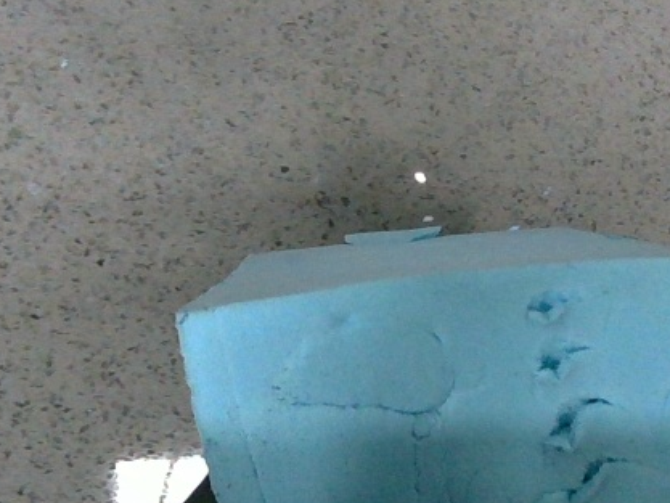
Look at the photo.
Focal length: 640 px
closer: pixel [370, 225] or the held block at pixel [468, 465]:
The held block at pixel [468, 465].
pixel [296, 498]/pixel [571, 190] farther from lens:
Pixel [571, 190].
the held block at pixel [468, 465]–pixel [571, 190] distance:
194 mm.
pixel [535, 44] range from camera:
244 mm.
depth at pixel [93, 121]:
230 mm.
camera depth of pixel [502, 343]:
66 mm.
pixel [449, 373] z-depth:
66 mm.
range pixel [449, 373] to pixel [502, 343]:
6 mm.
